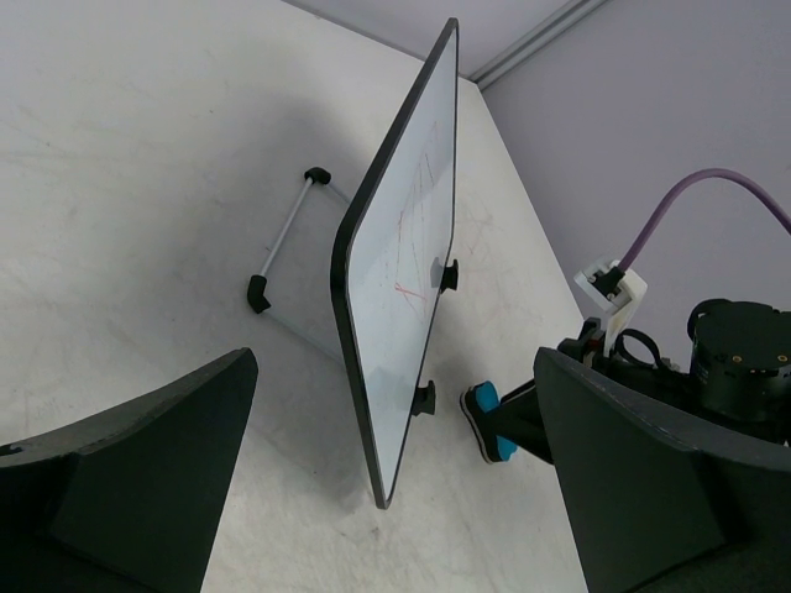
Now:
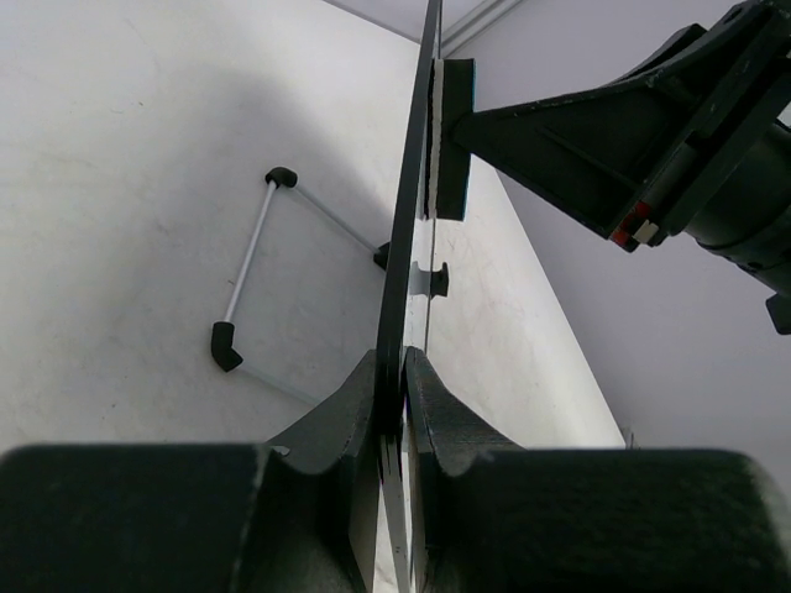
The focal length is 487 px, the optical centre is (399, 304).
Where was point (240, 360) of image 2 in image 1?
[268, 305]
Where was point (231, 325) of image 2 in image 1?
[264, 279]
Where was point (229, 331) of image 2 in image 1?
[262, 283]
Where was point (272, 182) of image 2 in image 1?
[309, 178]
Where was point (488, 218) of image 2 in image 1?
[512, 232]
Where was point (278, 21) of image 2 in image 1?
[327, 54]
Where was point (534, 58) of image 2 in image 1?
[565, 90]
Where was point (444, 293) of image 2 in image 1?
[454, 287]
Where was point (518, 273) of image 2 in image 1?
[539, 284]
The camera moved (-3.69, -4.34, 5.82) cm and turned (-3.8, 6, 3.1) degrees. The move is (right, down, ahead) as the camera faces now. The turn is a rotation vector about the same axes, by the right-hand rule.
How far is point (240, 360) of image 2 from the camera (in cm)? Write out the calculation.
In image 1: (268, 305)
Lens distortion: small
Without the rotation = (268, 305) rotated by (3.8, -6, -3.1) degrees = (211, 281)
Disparity in y = 281 - 360 = -79 px
Pixels from centre = 281 - 304 = -23 px
Depth = (focal length × move down - pixels from centre × move ahead) / disparity = (487 × (-4.34) - (-23) × 5.82) / (-79) = (-2113.58 - (-133.86)) / (-79) = -1979.72 / (-79) = 25.1 cm
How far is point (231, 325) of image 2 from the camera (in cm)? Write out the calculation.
In image 1: (264, 279)
Lens distortion: small
Without the rotation = (264, 279) rotated by (3.8, -6, -3.1) degrees = (204, 254)
Disparity in y = 254 - 325 = -71 px
Pixels from centre = 254 - 304 = -50 px
Depth = (focal length × move down - pixels from centre × move ahead) / disparity = (487 × (-4.34) - (-50) × 5.82) / (-71) = (-2113.58 - (-291)) / (-71) = -1822.58 / (-71) = 25.7 cm
